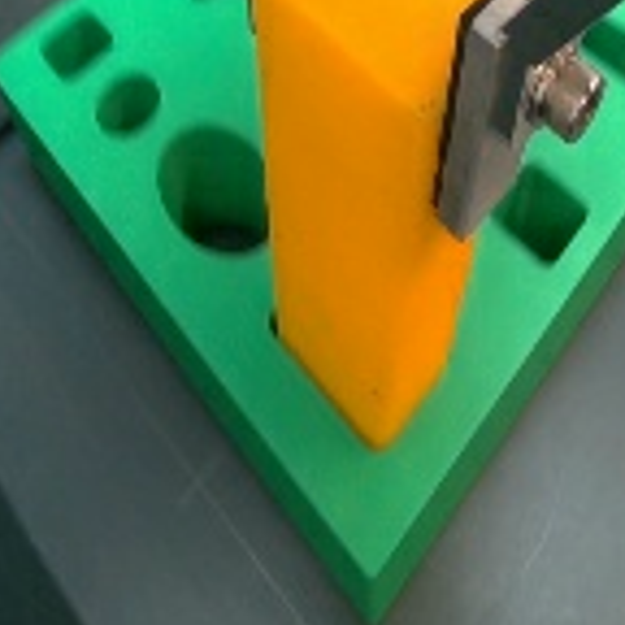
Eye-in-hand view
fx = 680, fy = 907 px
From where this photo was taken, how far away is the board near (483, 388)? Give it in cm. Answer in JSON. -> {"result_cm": 21.4}
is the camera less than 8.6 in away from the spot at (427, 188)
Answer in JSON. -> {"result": true}
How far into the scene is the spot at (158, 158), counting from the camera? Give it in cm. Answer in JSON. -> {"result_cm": 26.1}
